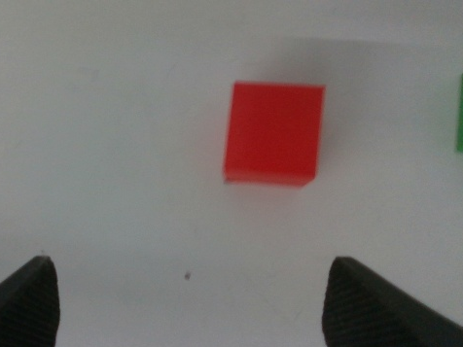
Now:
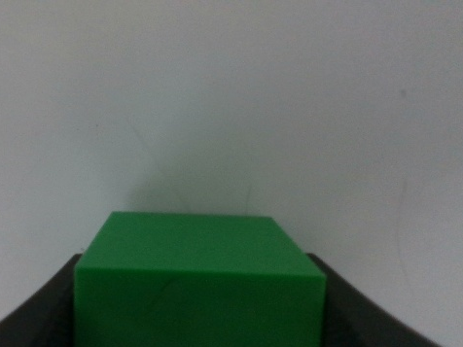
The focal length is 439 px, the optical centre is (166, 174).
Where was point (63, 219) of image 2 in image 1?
[439, 89]
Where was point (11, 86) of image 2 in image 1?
[420, 22]
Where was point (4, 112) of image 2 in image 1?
[415, 33]
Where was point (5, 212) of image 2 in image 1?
[408, 82]
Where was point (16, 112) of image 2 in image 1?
[421, 33]
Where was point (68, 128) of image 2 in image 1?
[447, 43]
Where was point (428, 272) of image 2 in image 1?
out of view
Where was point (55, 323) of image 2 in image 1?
on the gripper
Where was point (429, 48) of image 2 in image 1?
out of view
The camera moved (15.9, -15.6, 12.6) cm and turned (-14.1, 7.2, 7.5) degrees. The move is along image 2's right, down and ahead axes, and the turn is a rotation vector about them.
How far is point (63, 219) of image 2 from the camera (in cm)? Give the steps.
Same point in image 1: (439, 89)
Lens distortion: small
Without the rotation = (439, 89) rotated by (14.1, -7.2, -7.5) degrees = (367, -54)
Parallax in x = 367 - 63 = 304 px
Pixels from centre = 367 - 166 = 201 px
Depth = (focal length × move right - pixels from centre × move ahead) / parallax = (439 × 15.9 - 201 × 12.6) / 304 = (6980.1 - 2532.6) / 304 = 4447.5 / 304 = 14.6 cm
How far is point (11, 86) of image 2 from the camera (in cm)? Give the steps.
Same point in image 1: (420, 22)
Lens distortion: small
Without the rotation = (420, 22) rotated by (14.1, -7.2, -7.5) degrees = (349, -131)
Parallax in x = 349 - 11 = 338 px
Pixels from centre = 349 - 166 = 183 px
Depth = (focal length × move right - pixels from centre × move ahead) / parallax = (439 × 15.9 - 183 × 12.6) / 338 = (6980.1 - 2305.8) / 338 = 4674.3 / 338 = 13.8 cm
